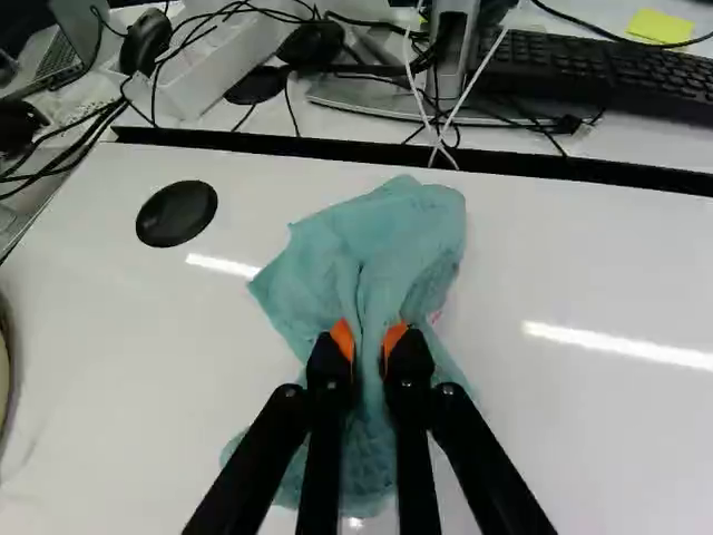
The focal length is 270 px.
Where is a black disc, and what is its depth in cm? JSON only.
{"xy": [176, 213], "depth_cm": 28.4}
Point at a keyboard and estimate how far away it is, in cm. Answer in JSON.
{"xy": [602, 73], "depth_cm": 27.3}
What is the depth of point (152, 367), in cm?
21.6
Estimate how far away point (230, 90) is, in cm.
36.2
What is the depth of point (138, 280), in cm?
25.3
